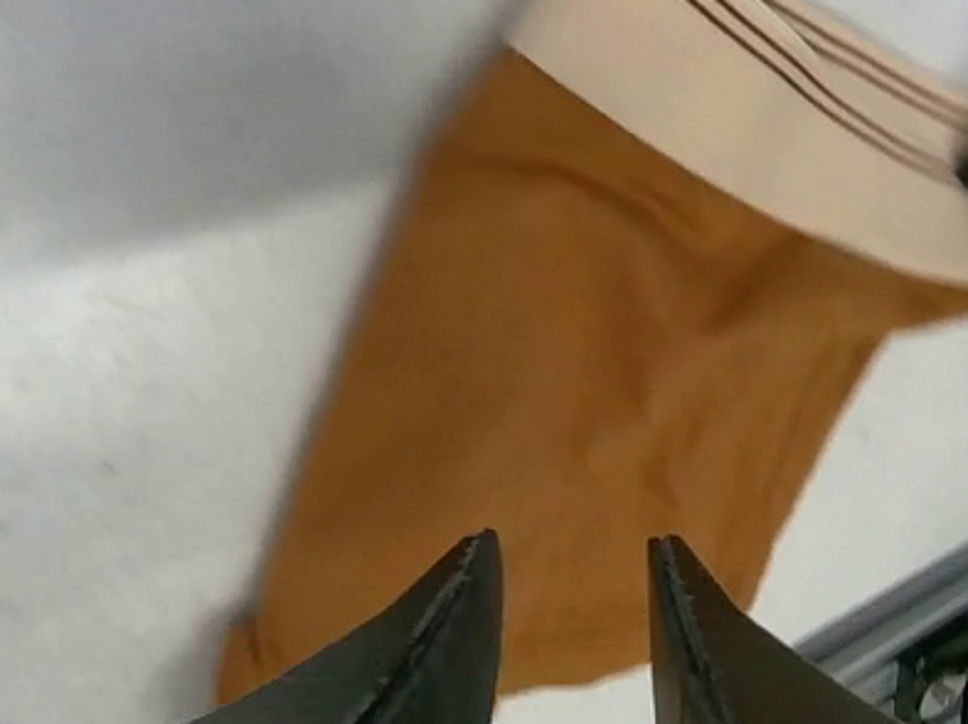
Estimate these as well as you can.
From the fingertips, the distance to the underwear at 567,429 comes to 112 millimeters.
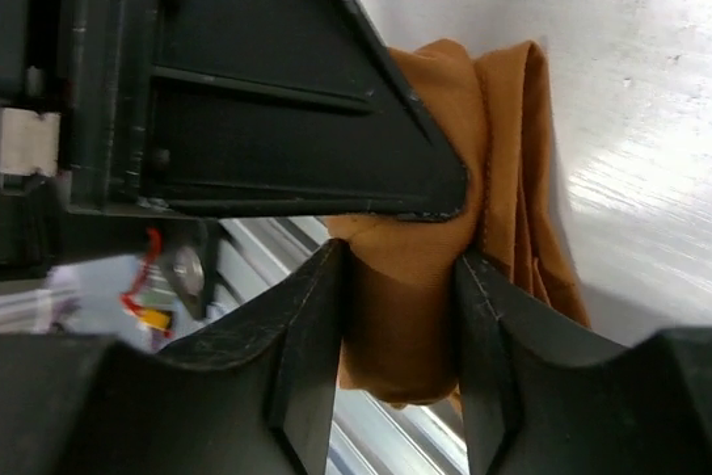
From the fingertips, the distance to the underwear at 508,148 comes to 44 millimeters.
